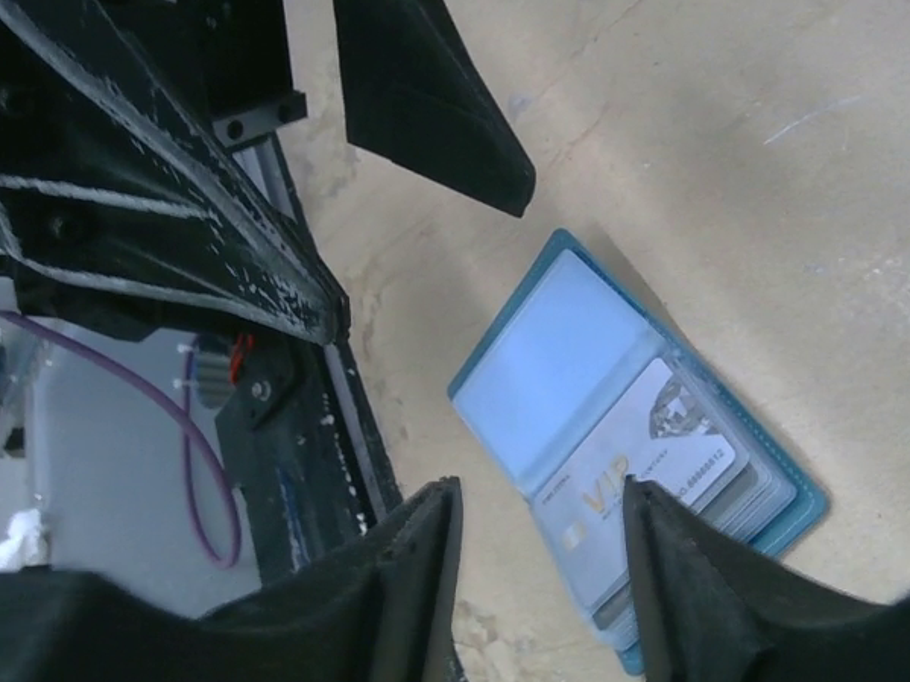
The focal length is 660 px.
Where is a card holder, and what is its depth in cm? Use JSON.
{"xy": [591, 401], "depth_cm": 27.5}
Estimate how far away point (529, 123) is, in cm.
34.3
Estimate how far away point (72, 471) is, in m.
0.727
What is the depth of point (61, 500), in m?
0.732
